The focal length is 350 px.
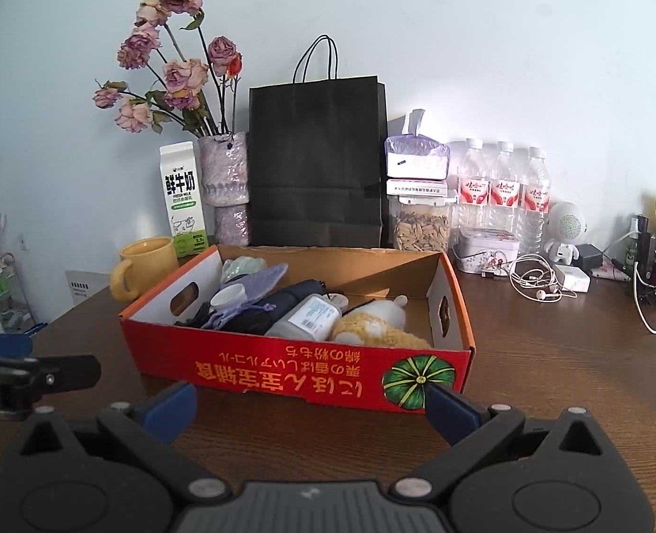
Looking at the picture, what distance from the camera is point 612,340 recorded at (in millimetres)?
354

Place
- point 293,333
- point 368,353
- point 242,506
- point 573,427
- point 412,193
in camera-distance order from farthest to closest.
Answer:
point 412,193 > point 293,333 > point 368,353 > point 573,427 > point 242,506

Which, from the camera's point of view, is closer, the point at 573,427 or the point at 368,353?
the point at 573,427

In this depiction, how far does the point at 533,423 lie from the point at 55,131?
4.678ft

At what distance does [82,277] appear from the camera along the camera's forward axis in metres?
1.11

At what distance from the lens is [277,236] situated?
2.245 feet

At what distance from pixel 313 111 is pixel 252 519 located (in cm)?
63.3

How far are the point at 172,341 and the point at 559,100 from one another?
29.76 inches

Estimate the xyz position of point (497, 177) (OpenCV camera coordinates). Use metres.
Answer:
(0.320, -0.175, 0.597)

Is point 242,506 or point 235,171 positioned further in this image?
point 235,171

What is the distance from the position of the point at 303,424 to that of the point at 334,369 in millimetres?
56

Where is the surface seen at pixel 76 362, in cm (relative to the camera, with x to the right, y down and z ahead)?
(-13.1, 4.7, 14.4)

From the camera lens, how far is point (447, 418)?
10.4cm

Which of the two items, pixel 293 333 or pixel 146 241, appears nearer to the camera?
pixel 293 333

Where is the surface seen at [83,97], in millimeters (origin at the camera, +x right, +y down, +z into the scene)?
(-766, -569, 829)

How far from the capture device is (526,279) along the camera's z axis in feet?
1.75

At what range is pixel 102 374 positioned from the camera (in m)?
0.33

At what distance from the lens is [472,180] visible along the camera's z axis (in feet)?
1.97

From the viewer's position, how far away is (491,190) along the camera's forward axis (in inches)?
23.45

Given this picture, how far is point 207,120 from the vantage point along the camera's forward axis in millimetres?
621

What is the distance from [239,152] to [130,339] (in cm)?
45.2

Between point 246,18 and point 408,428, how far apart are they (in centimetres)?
82.2

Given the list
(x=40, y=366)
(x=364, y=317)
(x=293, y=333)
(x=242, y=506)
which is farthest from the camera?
(x=364, y=317)
